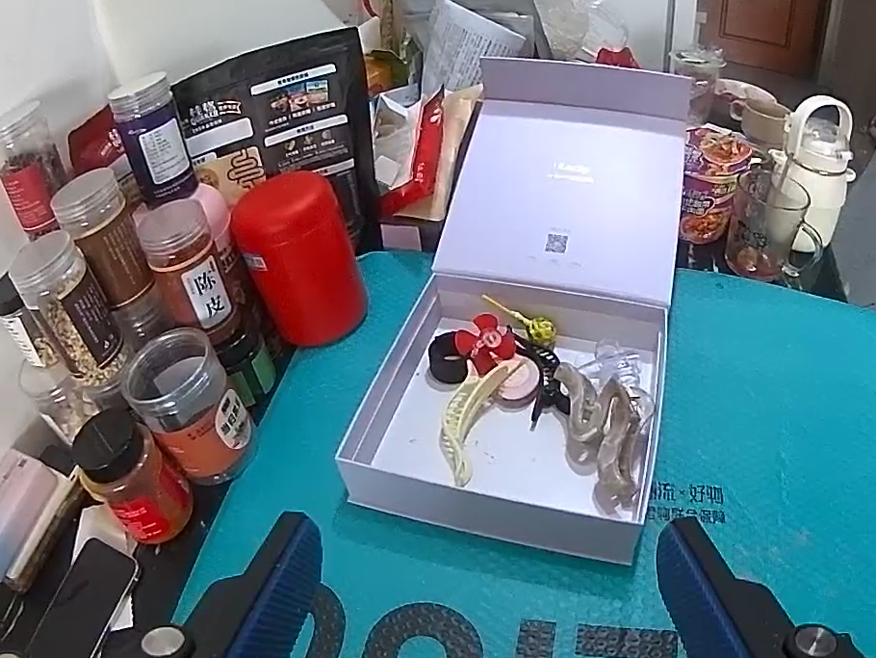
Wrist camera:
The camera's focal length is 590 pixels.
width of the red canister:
3.8 inches
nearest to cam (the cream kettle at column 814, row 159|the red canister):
the red canister
